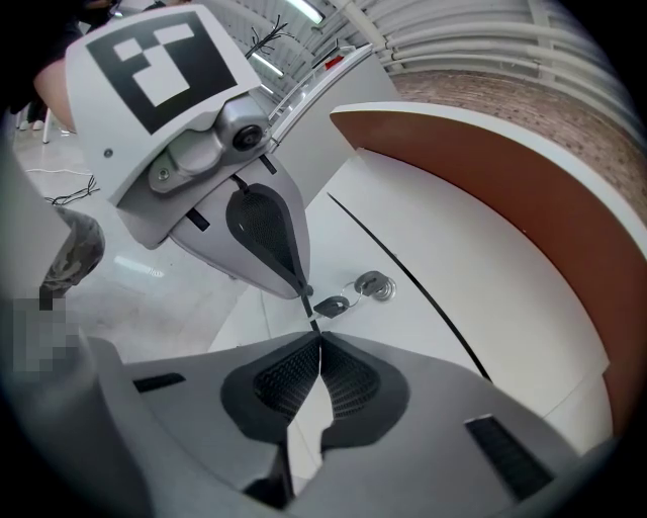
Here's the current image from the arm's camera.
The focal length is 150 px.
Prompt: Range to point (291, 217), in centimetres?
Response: ~12.9 cm

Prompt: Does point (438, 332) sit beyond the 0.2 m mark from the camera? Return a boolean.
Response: false

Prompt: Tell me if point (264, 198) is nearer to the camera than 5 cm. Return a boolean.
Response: false

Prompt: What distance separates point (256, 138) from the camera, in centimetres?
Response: ~7.7 cm

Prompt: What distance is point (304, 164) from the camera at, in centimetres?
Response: ~88.5 cm

